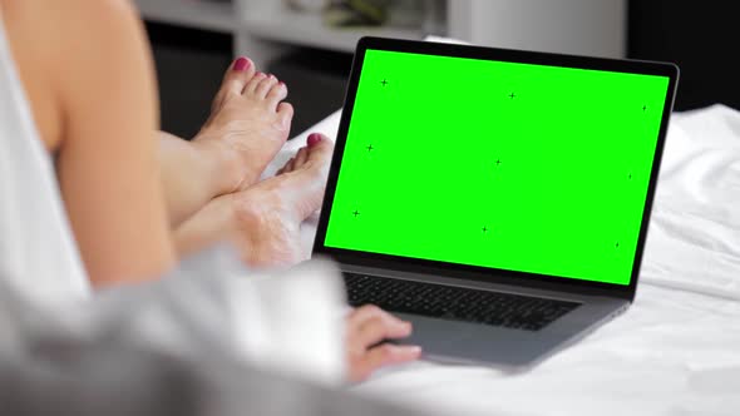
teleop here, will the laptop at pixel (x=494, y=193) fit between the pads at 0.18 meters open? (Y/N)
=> N
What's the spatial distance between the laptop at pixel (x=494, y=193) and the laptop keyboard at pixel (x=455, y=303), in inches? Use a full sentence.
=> distance from the laptop at pixel (x=494, y=193) to the laptop keyboard at pixel (x=455, y=303) is roughly 6.6 inches
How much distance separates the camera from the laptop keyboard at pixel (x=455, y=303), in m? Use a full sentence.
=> The laptop keyboard at pixel (x=455, y=303) has a depth from the camera of 2.065 meters.
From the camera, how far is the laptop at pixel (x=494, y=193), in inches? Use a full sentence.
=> The camera sees the laptop at pixel (x=494, y=193) at a depth of 85.9 inches.
